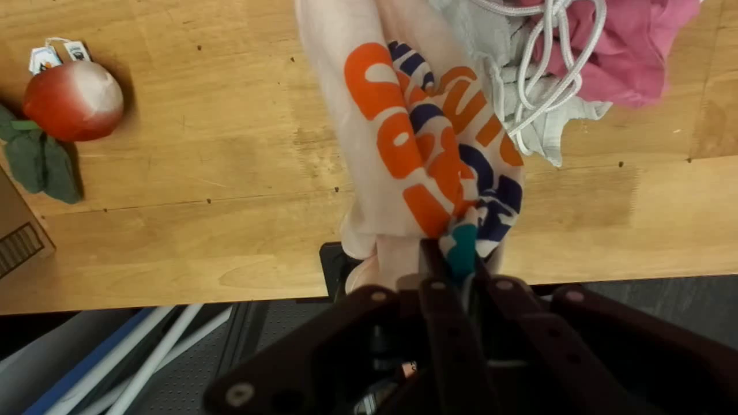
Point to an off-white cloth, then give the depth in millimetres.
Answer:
(x=550, y=129), 394 mm
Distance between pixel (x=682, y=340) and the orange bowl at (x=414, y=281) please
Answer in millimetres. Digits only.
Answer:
not visible
